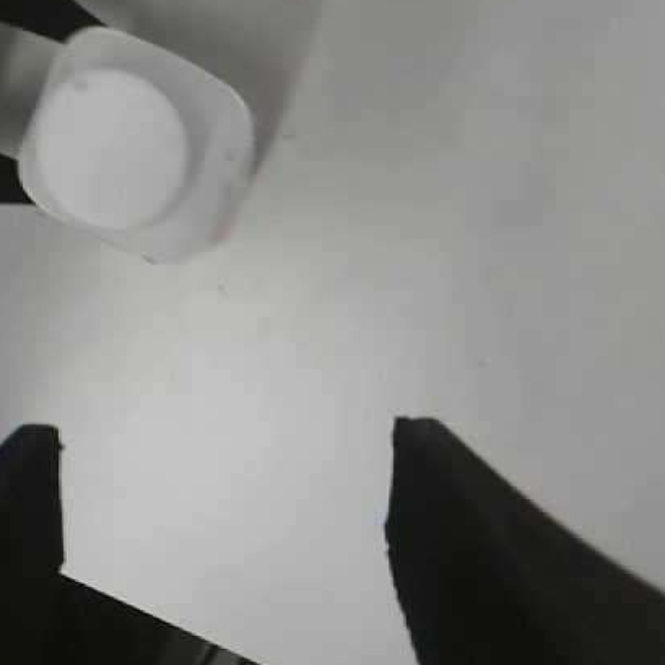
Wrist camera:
- In the gripper's own coordinates, how far up or down is the bottle at column 137, row 148 from its approach axis? Measure in inches.
- up 1.2 in
- distance left right from fingers to the bottle at column 137, row 148? Measure in inches.
- left 0.8 in
- How much reach is still needed along the approach axis to get level with the bottle at column 137, row 148? Measure in inches.
- about 3.7 in
